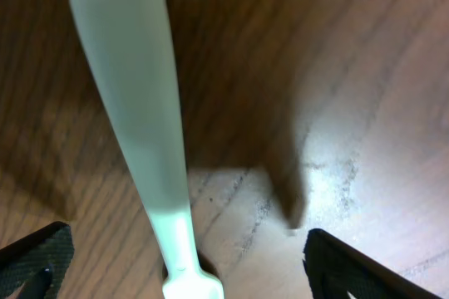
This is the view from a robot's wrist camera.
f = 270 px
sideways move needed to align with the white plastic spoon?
left: 1.5 cm
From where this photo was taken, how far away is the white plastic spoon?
6.4 cm
